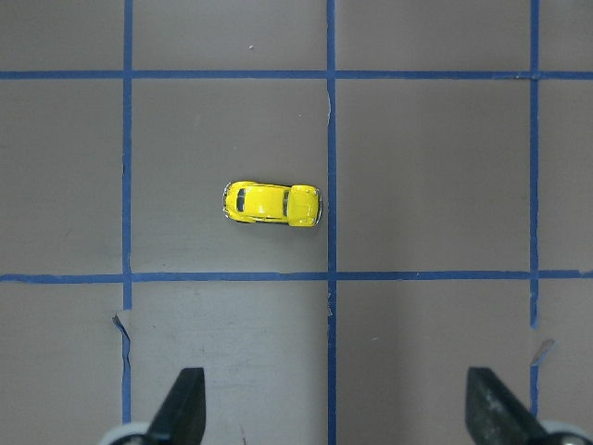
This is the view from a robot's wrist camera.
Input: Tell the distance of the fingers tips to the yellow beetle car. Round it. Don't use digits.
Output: Thirty-three centimetres.
